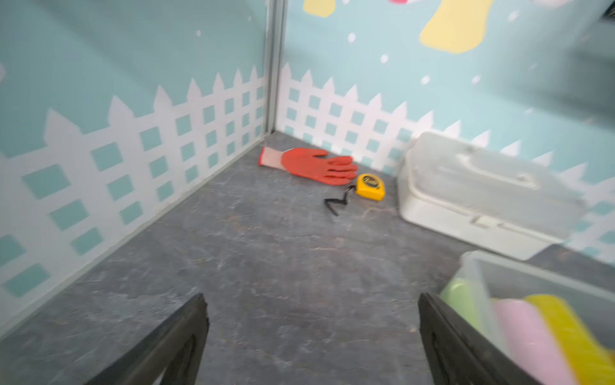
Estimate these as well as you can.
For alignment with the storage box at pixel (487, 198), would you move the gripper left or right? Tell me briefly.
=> Looks like right.
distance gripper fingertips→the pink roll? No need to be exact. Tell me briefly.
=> 25 cm from the fingertips.
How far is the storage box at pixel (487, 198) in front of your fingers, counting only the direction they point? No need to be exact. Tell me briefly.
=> Approx. 25 cm.
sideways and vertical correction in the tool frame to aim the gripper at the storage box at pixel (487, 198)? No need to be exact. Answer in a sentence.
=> Go 30 cm right and 9 cm down.
